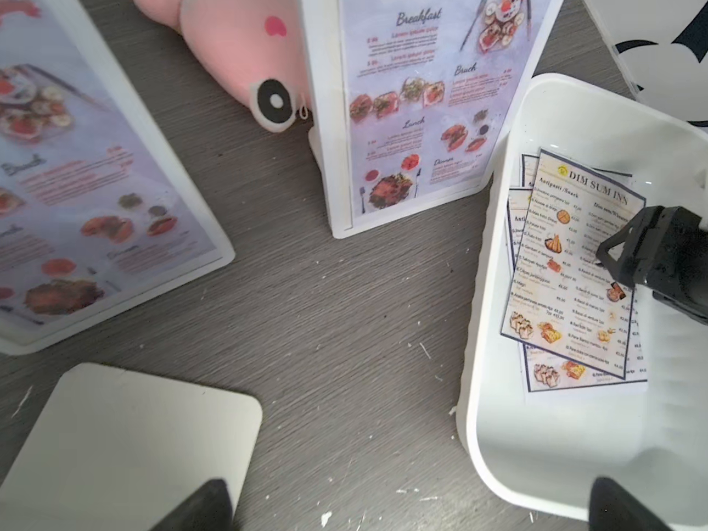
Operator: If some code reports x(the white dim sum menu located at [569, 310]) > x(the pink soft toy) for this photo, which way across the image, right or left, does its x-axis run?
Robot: right
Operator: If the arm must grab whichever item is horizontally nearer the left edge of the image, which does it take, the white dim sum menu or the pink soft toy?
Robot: the pink soft toy
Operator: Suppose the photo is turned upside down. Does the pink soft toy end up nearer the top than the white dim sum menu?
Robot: no
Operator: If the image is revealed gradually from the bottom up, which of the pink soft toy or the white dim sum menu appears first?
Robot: the white dim sum menu
